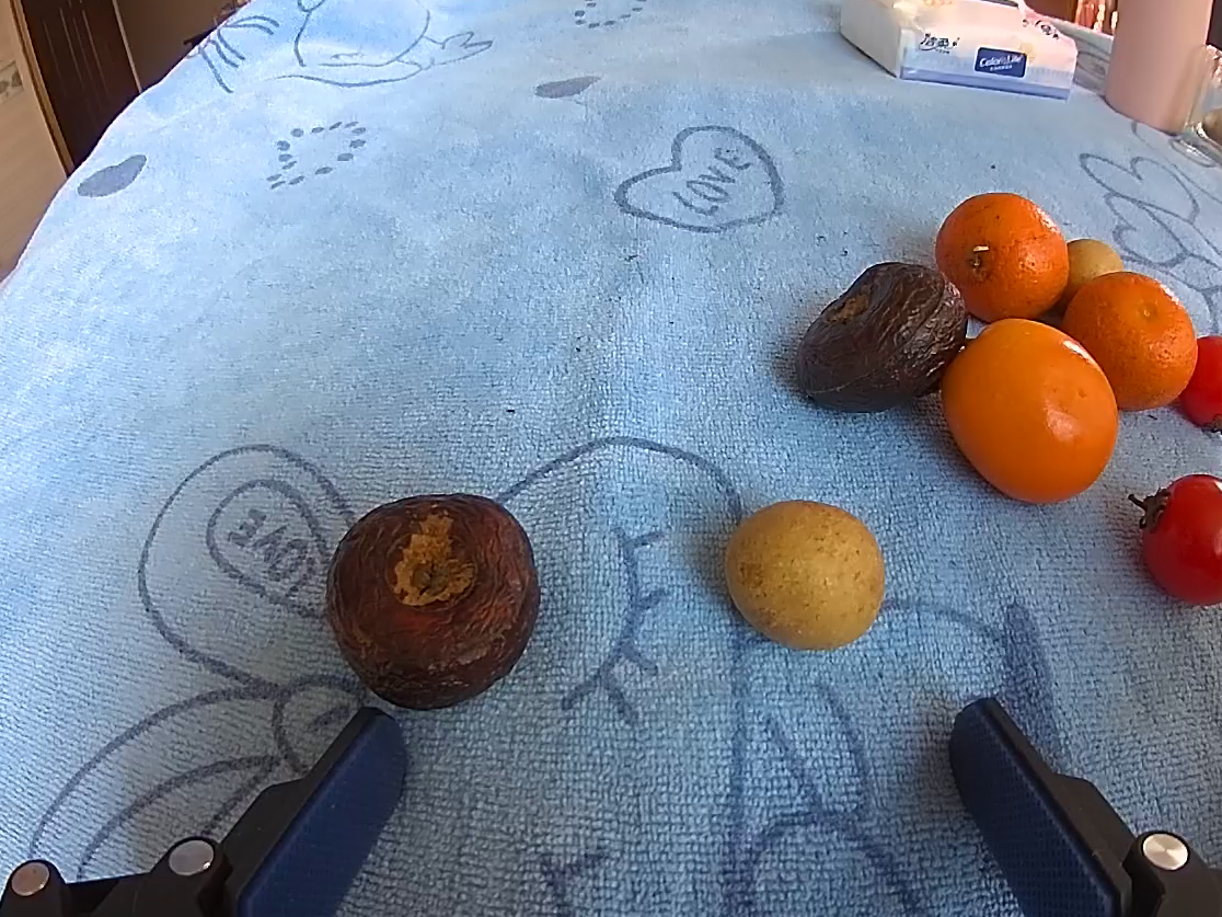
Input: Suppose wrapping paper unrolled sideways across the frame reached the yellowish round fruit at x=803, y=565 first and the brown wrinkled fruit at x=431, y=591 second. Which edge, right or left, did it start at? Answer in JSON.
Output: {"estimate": "right"}
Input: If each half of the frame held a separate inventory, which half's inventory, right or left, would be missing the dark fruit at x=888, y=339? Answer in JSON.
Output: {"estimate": "left"}
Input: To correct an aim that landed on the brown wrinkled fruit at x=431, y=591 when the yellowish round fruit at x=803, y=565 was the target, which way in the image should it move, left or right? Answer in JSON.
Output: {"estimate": "right"}
